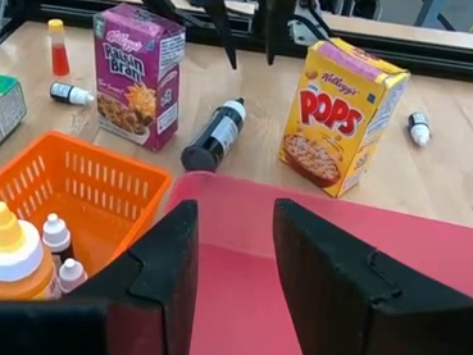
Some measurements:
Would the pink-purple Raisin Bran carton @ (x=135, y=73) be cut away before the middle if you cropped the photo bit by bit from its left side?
yes
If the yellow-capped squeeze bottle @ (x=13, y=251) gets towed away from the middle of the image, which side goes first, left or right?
left
